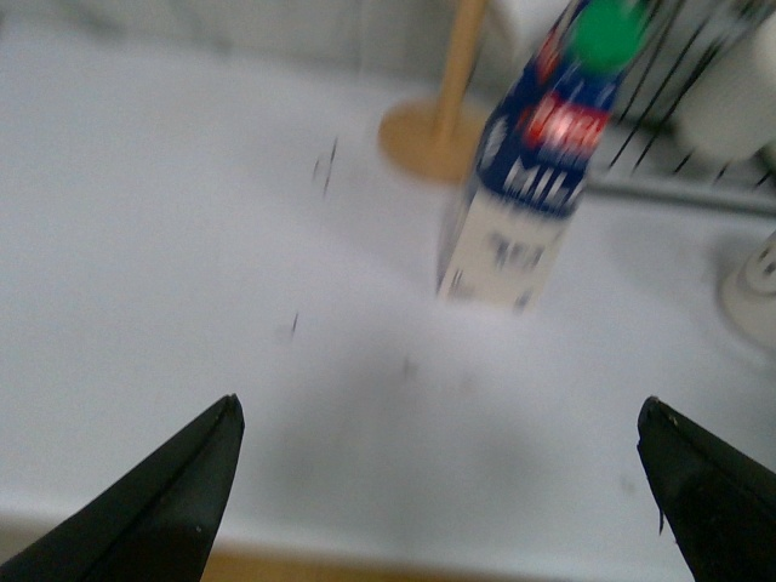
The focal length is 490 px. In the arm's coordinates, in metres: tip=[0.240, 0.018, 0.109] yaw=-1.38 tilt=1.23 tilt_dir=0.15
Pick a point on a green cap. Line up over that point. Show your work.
Green cap: pixel (608, 33)
Where the gripper would land: below the image
Offset right in the image ≈ 0.095 m
Offset up in the image ≈ 0.198 m
Image right, in the arm's axes = (cos(yaw), sin(yaw)) = (cos(-1.38), sin(-1.38)) = (0.190, -0.982)
Image up, in the arm's axes = (-sin(yaw), cos(yaw)) = (0.982, 0.190)
Move = offset right × image right + offset up × image up = 0.095 × (0.190, -0.982) + 0.198 × (0.982, 0.190) = (0.212, -0.056) m
Goal = tip + move = (0.240, 0.018) + (0.212, -0.056) = (0.452, -0.038) m
Length of the move = √(0.212² + (-0.056)²) = 0.219 m
Lined up before the move (within 0.02 m)? 0.219 ≥ 0.02, so no
